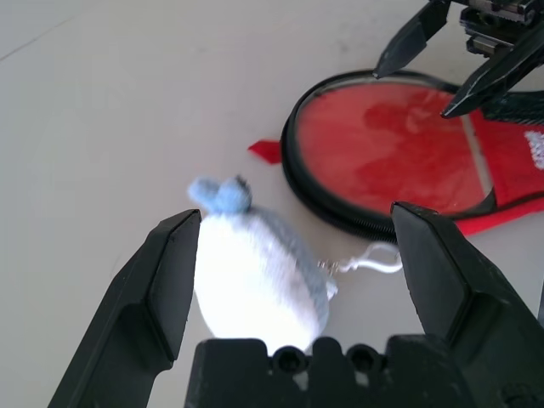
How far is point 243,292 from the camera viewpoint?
0.149 metres

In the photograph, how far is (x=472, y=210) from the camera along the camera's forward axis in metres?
0.257

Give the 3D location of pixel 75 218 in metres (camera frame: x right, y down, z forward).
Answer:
(-0.164, 0.011, 0.279)

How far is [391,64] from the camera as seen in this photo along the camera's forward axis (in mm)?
304

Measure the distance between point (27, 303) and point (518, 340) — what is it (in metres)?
0.285

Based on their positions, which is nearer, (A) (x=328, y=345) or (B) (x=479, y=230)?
(A) (x=328, y=345)

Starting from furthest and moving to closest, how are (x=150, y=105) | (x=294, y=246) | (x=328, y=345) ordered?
1. (x=150, y=105)
2. (x=294, y=246)
3. (x=328, y=345)

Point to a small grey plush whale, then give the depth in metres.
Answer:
(254,280), 0.146 metres

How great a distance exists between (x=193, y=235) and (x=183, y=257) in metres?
0.014

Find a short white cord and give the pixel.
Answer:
(365, 259)

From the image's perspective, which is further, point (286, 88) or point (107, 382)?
point (286, 88)

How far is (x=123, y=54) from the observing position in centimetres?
41.6

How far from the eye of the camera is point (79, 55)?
0.415 metres

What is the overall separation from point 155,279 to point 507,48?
0.288 metres

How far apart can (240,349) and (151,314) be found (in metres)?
0.026

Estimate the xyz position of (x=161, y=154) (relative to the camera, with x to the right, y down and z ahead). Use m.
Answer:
(-0.105, -0.049, 0.321)

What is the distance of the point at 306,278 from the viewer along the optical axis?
0.145 meters

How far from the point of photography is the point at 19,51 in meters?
0.420

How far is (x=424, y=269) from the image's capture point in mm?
97
